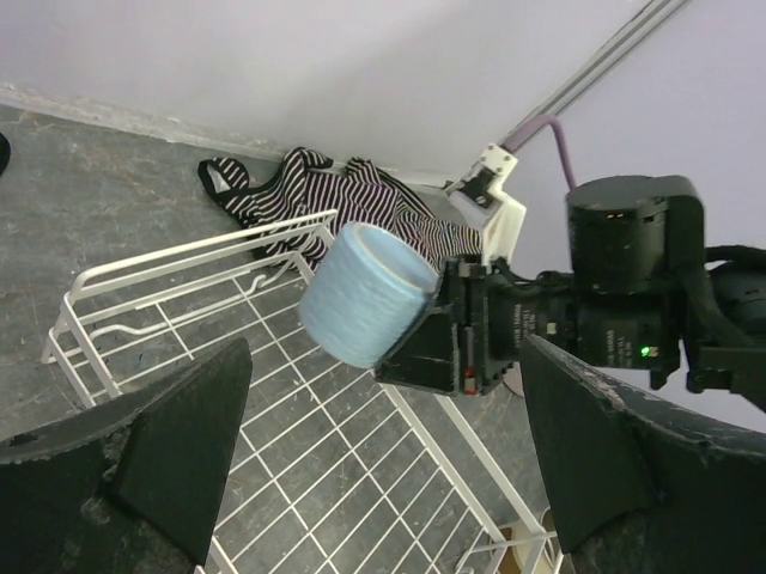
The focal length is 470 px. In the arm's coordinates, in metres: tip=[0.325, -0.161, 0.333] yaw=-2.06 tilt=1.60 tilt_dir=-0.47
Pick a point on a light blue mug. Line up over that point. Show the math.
Light blue mug: pixel (374, 284)
Spot straight below the gripper: (126, 547)
Error right in the picture ≈ 0.069 m
Error up in the picture ≈ 0.142 m
Picture right, in the arm's axes = (cos(yaw), sin(yaw)) = (cos(-2.06), sin(-2.06)) = (-0.470, -0.883)
Picture up, in the arm's axes = (-sin(yaw), cos(yaw)) = (0.883, -0.470)
Move = error right · picture right + error up · picture up = 0.069 · (-0.470, -0.883) + 0.142 · (0.883, -0.470) = (0.093, -0.128) m
Target = tip + move = (0.325, -0.161) + (0.093, -0.128) = (0.418, -0.289) m
Length of the move = √(0.093² + (-0.128)²) = 0.158 m
Lined up already (within 0.02 m)? 0.158 ≥ 0.02, so no
